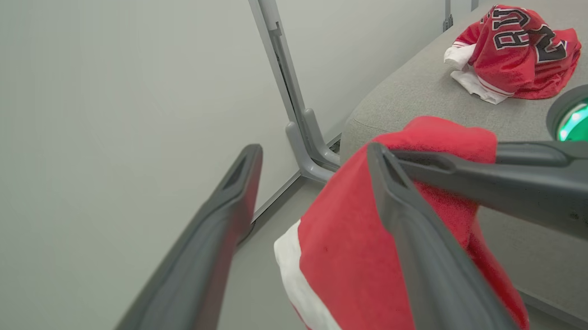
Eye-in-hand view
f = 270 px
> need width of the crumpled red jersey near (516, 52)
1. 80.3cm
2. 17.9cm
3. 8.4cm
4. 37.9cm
2
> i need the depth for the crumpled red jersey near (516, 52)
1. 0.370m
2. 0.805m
1
